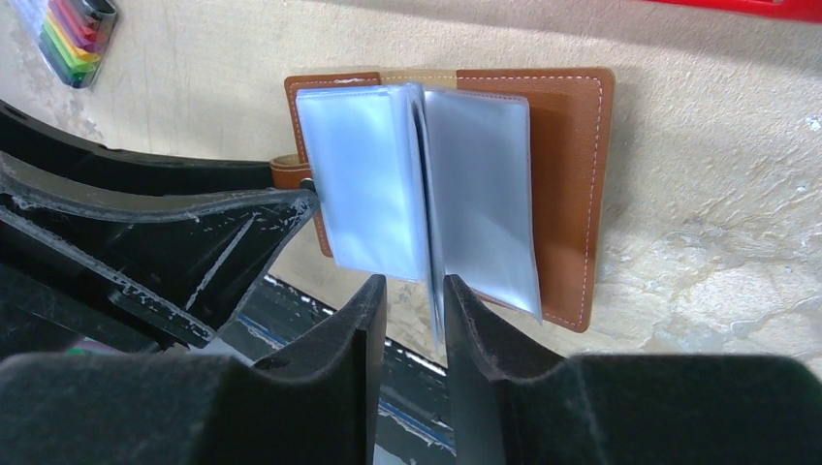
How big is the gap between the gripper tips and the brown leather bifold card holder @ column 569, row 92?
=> 86 millimetres
